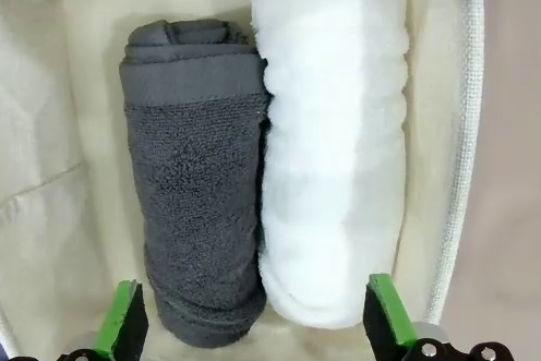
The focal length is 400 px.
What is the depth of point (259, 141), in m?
0.213
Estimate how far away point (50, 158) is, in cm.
22.4
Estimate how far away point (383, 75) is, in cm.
17.9
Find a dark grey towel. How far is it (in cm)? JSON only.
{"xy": [196, 205], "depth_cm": 20.3}
